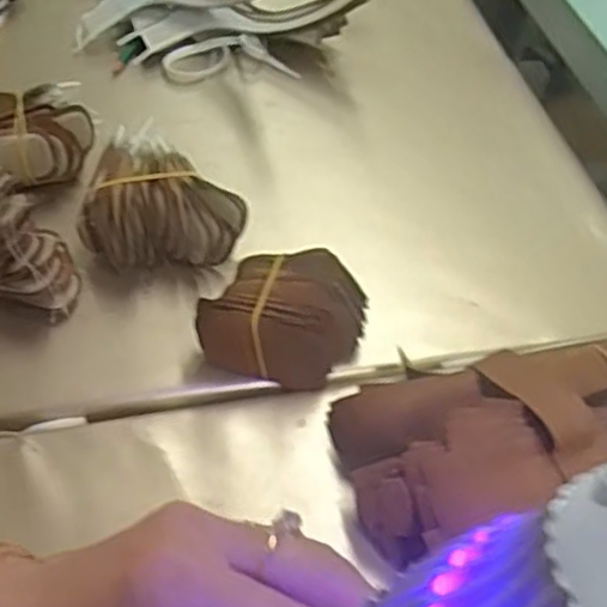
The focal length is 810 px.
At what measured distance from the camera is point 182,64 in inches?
24.06

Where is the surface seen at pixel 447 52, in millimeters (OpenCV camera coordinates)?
(108, -197, 648)

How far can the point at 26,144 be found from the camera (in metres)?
0.487

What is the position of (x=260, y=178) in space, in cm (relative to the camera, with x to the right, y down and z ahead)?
(-3.2, -8.6, 55.4)

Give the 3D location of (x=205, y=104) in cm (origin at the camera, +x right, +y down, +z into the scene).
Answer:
(-7.3, -14.6, 58.4)

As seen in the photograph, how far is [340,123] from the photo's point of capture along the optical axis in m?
0.602

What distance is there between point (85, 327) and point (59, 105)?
6.27 inches

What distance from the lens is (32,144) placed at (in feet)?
1.599

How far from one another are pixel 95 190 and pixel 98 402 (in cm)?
12.7

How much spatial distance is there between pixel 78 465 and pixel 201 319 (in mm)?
100

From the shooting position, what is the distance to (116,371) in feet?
1.473

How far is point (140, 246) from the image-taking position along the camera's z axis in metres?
0.464

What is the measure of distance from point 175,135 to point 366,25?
0.204 meters

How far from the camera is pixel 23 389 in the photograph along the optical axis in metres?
0.435

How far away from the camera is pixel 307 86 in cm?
61.2

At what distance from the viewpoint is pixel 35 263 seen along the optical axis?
0.426 m
